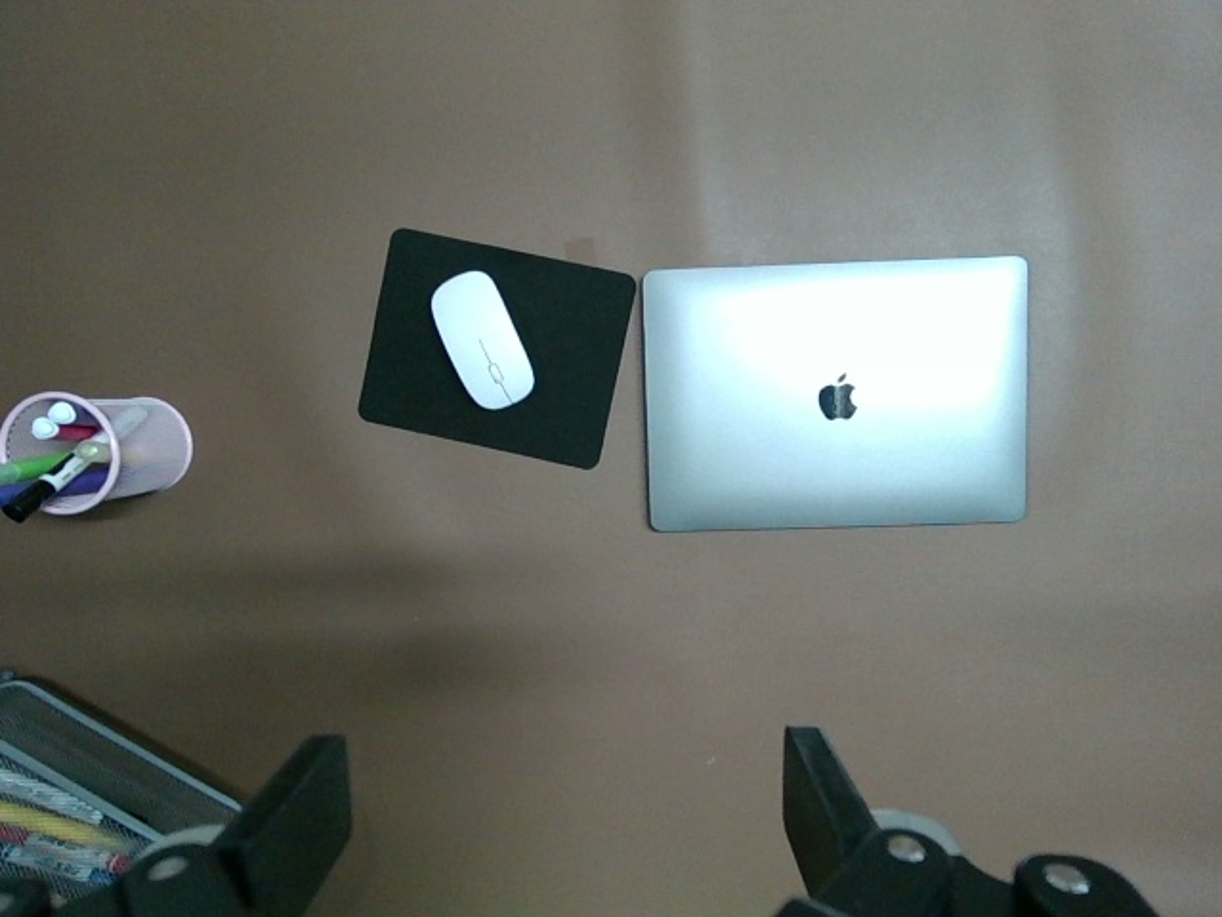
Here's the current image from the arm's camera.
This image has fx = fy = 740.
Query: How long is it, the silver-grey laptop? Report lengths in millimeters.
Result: ~301 millimetres.
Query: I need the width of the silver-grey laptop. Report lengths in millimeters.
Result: ~209 millimetres.
